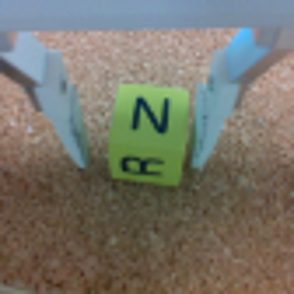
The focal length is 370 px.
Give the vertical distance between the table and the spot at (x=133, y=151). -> 1.2 inches
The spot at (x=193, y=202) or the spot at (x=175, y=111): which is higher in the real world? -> The spot at (x=175, y=111)
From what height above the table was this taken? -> 6.5 inches
